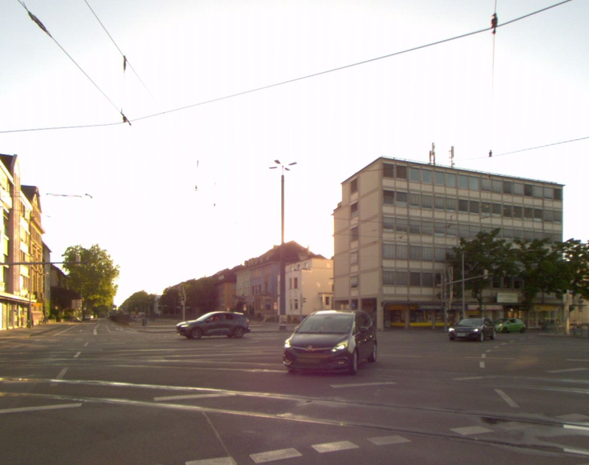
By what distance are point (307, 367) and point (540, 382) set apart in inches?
214

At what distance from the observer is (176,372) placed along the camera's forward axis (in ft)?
33.8

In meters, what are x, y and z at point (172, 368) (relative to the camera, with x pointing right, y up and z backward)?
(-3.56, -3.94, -10.92)

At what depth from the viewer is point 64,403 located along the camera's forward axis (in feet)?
21.6

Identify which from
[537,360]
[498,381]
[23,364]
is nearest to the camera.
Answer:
[498,381]

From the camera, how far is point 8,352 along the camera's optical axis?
15637 millimetres

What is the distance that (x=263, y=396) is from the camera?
7252mm

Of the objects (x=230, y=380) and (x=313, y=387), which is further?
(x=230, y=380)

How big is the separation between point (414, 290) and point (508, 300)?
41.7ft

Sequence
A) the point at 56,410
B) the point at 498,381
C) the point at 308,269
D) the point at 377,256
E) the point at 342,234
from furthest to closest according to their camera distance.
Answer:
the point at 308,269
the point at 342,234
the point at 377,256
the point at 498,381
the point at 56,410

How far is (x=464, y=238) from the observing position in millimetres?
47493

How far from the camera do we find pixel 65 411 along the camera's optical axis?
605cm

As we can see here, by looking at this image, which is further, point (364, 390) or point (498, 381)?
point (498, 381)

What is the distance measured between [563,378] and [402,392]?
196 inches

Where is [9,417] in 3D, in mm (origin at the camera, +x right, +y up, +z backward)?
(-4532, -2901, -5726)

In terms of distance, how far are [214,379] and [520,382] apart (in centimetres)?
725

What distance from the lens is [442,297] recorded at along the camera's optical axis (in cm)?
4368

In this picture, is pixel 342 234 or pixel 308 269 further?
pixel 308 269

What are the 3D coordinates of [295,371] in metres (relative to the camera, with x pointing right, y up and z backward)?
(0.02, -3.33, -9.09)

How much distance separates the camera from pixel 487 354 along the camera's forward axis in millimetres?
14948

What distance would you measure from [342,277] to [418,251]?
1099cm

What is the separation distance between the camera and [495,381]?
9073mm

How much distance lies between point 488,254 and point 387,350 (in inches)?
1367
